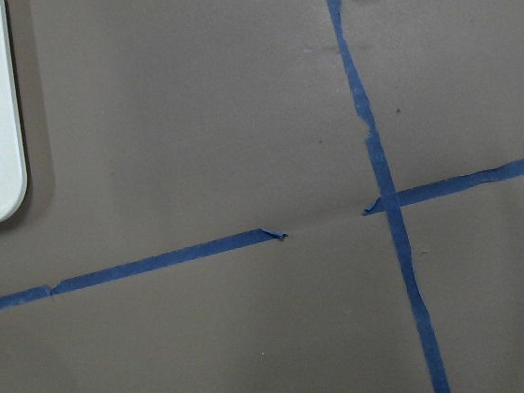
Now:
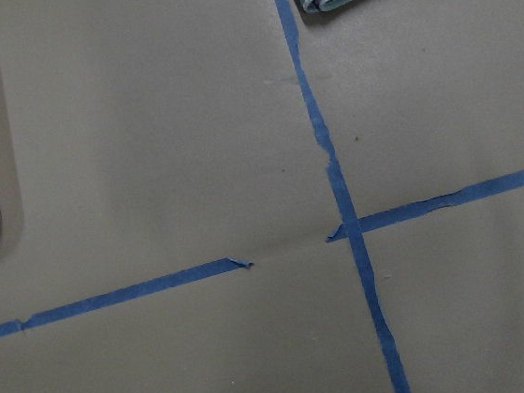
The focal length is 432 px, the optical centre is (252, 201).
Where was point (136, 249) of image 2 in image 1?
[167, 217]
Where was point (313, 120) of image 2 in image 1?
[354, 90]
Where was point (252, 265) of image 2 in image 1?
[286, 236]
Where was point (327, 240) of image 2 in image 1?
[363, 213]
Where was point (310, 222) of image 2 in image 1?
[346, 194]
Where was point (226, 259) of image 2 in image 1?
[260, 230]
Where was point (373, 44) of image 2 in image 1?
[419, 14]
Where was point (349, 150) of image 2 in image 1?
[390, 122]
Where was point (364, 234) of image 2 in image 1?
[402, 208]
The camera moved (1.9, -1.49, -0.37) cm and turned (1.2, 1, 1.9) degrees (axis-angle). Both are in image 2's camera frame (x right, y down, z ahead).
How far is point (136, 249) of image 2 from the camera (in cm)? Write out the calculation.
Match in image 1: (167, 217)
Lens distortion: small
With the camera's turn undone = (167, 217) rotated by (-1.2, -1, -1.9) degrees = (160, 229)
Parallax in x = 160 - 136 = 24 px
Pixels from centre = 160 - 252 = -92 px
Depth = (focal length * move right - pixels from centre * move ahead) / parallax = (432 * 1.9 - (-92) * (-0.37)) / 24 = (820.8 - 34.04) / 24 = 786.76 / 24 = 32.8 cm
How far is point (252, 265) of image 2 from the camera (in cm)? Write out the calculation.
Match in image 1: (286, 236)
Lens distortion: small
With the camera's turn undone = (286, 236) rotated by (-1.2, -1, -1.9) degrees = (280, 244)
Parallax in x = 280 - 252 = 28 px
Pixels from centre = 280 - 252 = 28 px
Depth = (focal length * move right - pixels from centre * move ahead) / parallax = (432 * 1.9 - 28 * (-0.37)) / 28 = (820.8 - (-10.36)) / 28 = 831.16 / 28 = 29.7 cm
